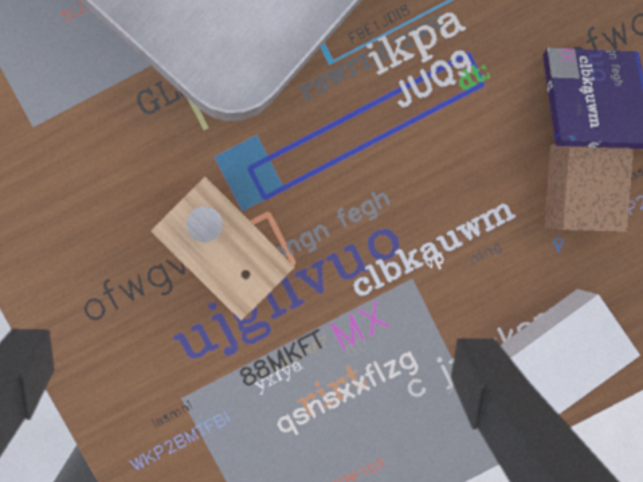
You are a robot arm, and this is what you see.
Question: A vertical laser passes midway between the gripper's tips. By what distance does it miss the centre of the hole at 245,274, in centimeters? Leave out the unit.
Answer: 1.3

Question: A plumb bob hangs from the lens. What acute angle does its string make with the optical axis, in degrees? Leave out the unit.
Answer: 8

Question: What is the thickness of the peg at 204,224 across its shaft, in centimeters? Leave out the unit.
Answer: 2.2

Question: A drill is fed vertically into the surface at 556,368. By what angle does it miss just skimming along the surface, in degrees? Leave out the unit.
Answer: 90

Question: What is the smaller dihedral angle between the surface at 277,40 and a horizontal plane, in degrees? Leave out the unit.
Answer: 0

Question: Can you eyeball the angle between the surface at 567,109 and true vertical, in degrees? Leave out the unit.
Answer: 66

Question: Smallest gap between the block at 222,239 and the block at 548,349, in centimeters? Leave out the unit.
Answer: 16.3

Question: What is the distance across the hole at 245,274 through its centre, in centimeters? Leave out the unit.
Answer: 0.6

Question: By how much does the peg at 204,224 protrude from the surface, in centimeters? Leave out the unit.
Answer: 1.0

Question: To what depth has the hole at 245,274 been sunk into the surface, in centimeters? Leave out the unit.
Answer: 1.1

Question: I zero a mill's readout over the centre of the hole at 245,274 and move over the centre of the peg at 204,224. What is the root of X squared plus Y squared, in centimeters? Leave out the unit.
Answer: 4.1

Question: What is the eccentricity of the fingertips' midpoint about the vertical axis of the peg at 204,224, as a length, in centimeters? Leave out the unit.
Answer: 2.8

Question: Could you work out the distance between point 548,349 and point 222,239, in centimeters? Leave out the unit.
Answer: 23.6

